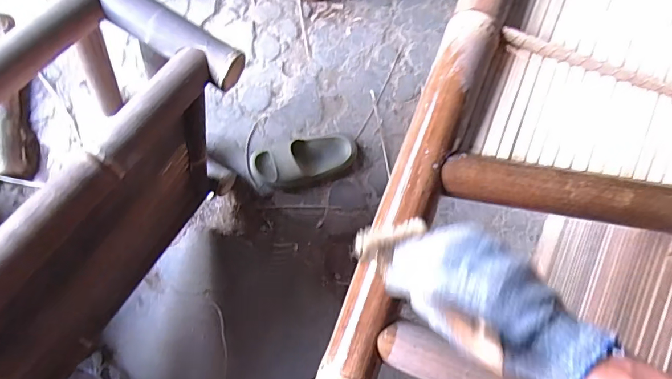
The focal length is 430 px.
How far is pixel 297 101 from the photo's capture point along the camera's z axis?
3.385 ft

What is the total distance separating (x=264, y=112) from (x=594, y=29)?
0.694 m

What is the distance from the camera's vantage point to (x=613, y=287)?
0.667 metres

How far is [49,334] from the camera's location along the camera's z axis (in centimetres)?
65.7

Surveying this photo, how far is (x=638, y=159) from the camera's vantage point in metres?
0.518

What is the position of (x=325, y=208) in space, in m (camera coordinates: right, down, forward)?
(-0.026, 0.044, 1.008)

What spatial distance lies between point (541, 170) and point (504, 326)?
231mm

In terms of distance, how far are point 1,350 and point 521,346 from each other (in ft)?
2.044

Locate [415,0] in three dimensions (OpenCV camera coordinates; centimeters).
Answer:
(18.9, -44.8, 104.2)

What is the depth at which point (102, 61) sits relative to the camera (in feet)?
2.697

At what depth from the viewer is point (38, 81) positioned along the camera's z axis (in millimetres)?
1059

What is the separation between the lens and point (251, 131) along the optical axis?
1.027 meters

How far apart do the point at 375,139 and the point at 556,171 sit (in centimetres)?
55.6

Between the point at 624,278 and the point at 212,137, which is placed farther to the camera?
the point at 212,137

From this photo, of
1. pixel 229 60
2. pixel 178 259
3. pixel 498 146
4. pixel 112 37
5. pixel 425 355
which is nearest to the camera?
pixel 425 355

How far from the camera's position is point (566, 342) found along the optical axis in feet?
1.054

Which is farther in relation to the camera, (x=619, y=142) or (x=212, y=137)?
(x=212, y=137)

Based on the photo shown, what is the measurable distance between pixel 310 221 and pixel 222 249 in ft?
0.710

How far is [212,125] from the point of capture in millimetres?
1035

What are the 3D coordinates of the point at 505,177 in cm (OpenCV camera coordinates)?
(19.0, -1.3, 49.1)

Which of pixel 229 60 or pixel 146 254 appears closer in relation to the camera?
pixel 229 60

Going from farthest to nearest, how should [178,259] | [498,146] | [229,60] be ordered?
1. [178,259]
2. [229,60]
3. [498,146]

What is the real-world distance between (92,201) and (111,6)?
30.0 centimetres
